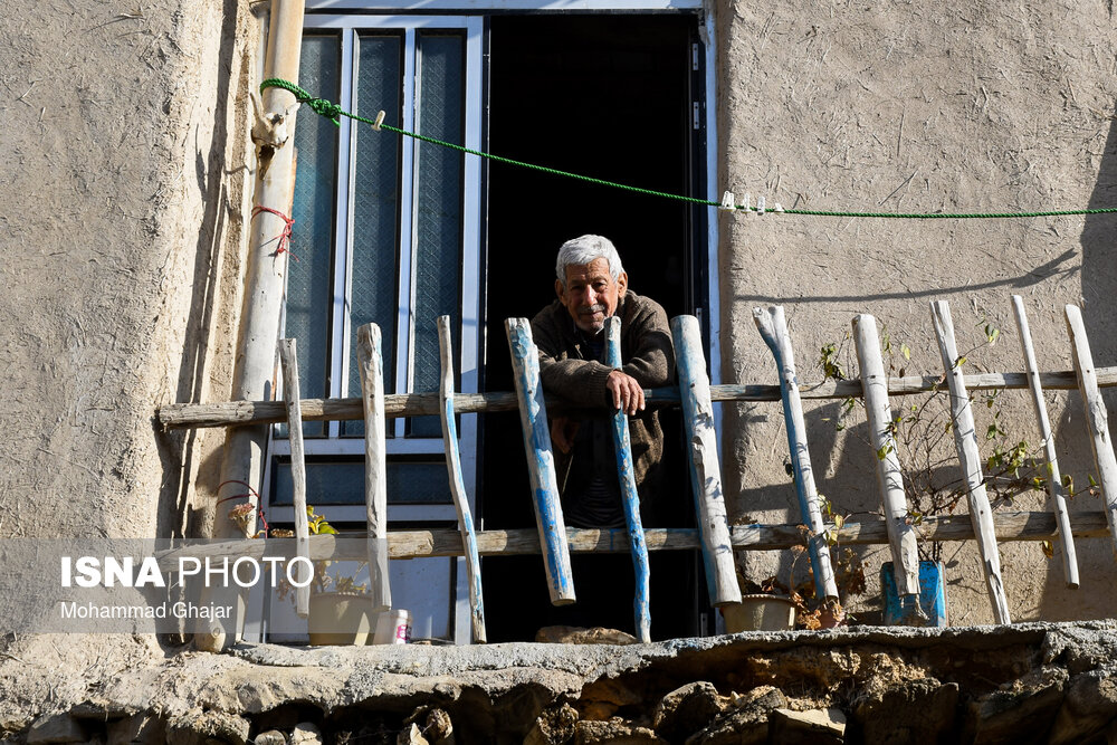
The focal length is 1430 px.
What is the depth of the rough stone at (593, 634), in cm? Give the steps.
Endpoints: (536, 633), (636, 638)
True size ~ 30.5 cm
Size in pixels = sqrt((636 - 536)**2 + (638 - 633)**2) = 100 px
Depth = focal length * true size / size in pixels = 1430 * 30.5 / 100 = 436.1 cm
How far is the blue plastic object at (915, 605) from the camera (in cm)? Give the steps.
Endpoints: (920, 561), (920, 626)
True size ~ 20.6 cm
Size in pixels = 626 - 561 = 65 px
Depth = focal length * true size / size in pixels = 1430 * 20.6 / 65 = 453.2 cm
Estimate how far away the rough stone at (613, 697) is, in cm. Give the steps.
Endpoints: (580, 717), (641, 696)
True size ~ 18.4 cm
Size in pixels = sqrt((641 - 580)**2 + (717 - 696)**2) = 65 px
Depth = focal length * true size / size in pixels = 1430 * 18.4 / 65 = 404.8 cm
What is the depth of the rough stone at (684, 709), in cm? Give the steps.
Endpoints: (656, 733), (715, 687)
True size ~ 21.1 cm
Size in pixels = sqrt((715 - 656)**2 + (733 - 687)**2) = 75 px
Depth = focal length * true size / size in pixels = 1430 * 21.1 / 75 = 402.3 cm
